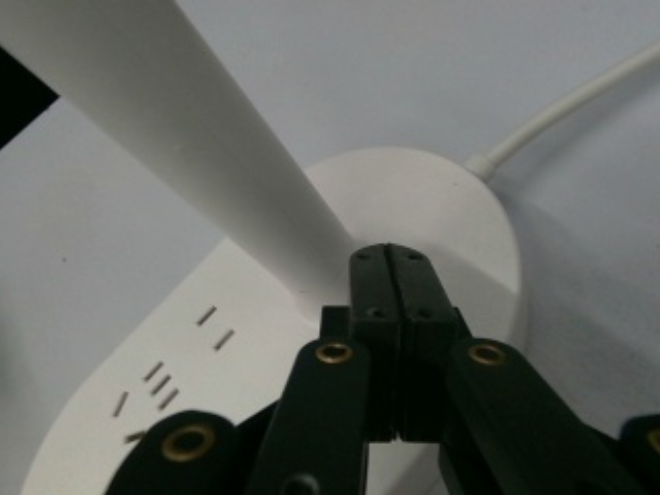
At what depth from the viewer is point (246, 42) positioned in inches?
11.53

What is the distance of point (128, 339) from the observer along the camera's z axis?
0.158 metres

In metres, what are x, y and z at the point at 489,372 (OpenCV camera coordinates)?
(0.023, 0.018, 0.063)

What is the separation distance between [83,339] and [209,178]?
0.173 m

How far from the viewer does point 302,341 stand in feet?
0.416

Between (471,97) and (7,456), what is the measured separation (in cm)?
25.3

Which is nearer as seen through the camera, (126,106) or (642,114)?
(126,106)

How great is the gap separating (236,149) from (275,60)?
211 mm

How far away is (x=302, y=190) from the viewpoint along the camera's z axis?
96 mm

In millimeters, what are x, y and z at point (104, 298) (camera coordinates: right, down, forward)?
(-111, 25, 223)

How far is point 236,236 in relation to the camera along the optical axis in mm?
98

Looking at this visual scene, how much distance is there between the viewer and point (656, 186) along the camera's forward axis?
0.138 meters

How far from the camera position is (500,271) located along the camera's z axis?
0.114 metres

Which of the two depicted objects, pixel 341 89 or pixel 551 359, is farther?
pixel 341 89

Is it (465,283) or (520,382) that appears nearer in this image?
(520,382)

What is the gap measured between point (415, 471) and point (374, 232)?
67mm

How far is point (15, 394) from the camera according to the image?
214 mm

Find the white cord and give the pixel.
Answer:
(611,79)
